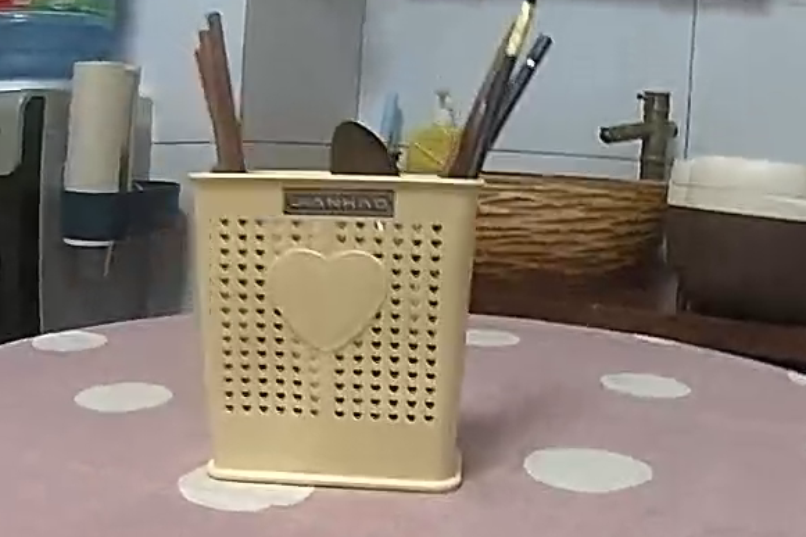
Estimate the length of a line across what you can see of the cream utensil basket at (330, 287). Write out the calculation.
Physical size ≈ 13.2 cm
Opposite edges: (199, 320), (463, 336)
Size in pixels = √((463 − 199)² + (336 − 320)²) = 264 px
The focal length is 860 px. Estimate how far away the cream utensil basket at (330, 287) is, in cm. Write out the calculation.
Depth = focal length × physical size ÷ size in pixels = 860 × 13.2 ÷ 264 = 43.0 cm
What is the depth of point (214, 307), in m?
0.398
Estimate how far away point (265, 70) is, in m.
1.164
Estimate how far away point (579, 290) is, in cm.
108.1
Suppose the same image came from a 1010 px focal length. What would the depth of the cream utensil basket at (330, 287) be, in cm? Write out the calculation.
Depth = focal length × physical size ÷ size in pixels = 1010 × 13.2 ÷ 264 = 50.5 cm
